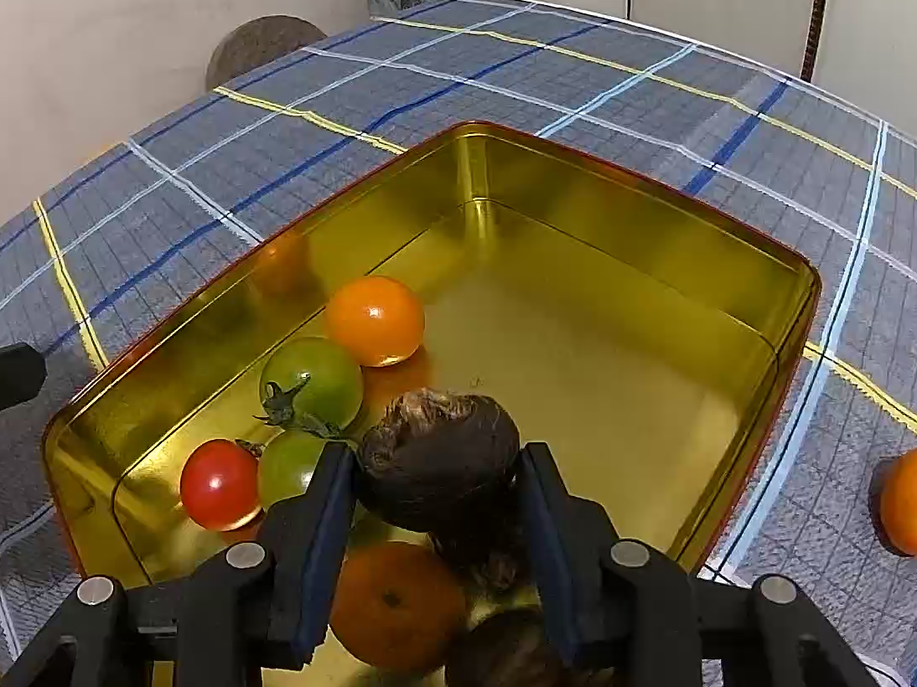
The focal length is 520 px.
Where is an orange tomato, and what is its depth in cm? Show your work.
Location: (375, 319)
Endpoints: (341, 286), (415, 354)
Apparent size = sqrt((415 - 341)^2 + (354 - 286)^2) = 100 px
Physical size: about 3.7 cm
Distance from the camera = focal length * physical size / apparent size = 520 * 3.7 / 100 = 19.2 cm
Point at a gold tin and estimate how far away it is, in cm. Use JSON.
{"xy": [646, 225], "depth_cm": 20.0}
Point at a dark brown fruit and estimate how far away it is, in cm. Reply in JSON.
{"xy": [441, 456], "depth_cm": 10.4}
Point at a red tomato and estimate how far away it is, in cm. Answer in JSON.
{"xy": [219, 482], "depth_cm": 14.9}
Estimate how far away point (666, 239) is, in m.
0.20
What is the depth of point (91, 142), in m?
1.25
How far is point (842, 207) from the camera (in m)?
0.24
